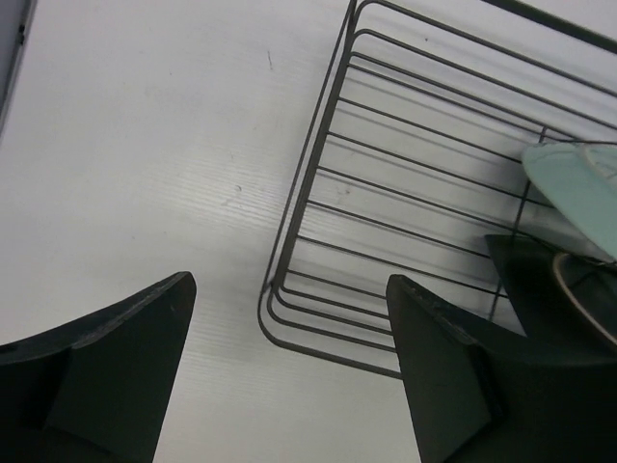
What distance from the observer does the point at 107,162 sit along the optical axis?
31.2cm

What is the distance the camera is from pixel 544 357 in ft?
0.217

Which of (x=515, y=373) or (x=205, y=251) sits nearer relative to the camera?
(x=515, y=373)

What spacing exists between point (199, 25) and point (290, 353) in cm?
29.5

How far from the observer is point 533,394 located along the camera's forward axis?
2.21 inches

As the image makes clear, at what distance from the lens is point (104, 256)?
31.3 centimetres

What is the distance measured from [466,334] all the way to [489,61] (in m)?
0.358

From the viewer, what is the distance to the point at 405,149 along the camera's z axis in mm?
345

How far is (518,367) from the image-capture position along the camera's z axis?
6.0cm

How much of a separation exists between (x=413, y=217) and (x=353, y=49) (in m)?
0.161

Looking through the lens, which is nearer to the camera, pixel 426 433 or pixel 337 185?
pixel 426 433

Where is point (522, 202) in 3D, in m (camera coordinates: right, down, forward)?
(0.208, -0.034, 0.359)

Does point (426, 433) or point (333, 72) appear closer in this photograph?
point (426, 433)

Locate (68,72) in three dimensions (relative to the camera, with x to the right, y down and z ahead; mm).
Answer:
(-195, -136, 308)

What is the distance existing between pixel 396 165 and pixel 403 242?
0.232 feet

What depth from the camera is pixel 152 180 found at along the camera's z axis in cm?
31.7

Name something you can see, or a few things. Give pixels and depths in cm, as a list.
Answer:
- rack [405, 164]: 34.5 cm

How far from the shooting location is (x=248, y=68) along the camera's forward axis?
1.069 ft
